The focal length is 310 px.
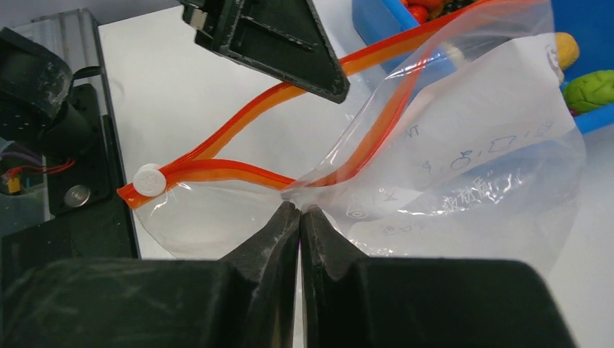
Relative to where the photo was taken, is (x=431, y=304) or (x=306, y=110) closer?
(x=431, y=304)

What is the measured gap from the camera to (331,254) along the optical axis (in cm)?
8.6

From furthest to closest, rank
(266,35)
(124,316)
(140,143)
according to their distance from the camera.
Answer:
1. (140,143)
2. (266,35)
3. (124,316)

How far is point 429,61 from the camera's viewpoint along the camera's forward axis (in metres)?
0.14

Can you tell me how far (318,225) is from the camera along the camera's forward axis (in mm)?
114

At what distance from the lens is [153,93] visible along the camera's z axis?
0.46 meters

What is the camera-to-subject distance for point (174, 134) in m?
0.43

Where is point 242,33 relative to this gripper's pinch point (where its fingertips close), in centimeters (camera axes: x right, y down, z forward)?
(-3.5, -10.1, 3.7)

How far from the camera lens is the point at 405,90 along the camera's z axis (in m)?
0.14

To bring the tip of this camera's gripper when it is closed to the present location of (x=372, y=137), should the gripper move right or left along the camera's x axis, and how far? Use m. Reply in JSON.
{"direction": "right", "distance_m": 0.032}

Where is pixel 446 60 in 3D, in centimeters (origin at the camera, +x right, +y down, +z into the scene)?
(6.4, -5.0, 13.9)

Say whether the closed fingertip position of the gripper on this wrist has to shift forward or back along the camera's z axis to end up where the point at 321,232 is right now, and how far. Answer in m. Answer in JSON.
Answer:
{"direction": "back", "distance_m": 0.044}

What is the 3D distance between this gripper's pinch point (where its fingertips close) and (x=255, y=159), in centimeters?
27.1

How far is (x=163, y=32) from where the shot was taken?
0.53 meters

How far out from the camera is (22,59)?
302 millimetres

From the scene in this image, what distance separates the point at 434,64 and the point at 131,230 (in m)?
0.37

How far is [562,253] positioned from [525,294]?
0.43 meters

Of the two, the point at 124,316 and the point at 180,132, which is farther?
the point at 180,132

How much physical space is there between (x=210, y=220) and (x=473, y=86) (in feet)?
1.04

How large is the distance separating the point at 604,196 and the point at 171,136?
566mm

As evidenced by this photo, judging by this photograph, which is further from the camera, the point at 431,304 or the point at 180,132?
the point at 180,132

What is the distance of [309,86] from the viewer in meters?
0.20

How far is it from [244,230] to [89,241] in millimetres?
178

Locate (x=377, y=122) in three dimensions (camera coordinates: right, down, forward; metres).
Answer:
(0.032, -0.022, 0.136)

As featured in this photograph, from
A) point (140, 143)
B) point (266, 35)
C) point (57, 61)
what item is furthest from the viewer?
point (140, 143)

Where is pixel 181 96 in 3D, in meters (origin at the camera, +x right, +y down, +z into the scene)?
(-0.183, -0.113, 0.461)

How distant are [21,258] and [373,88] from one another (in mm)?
492
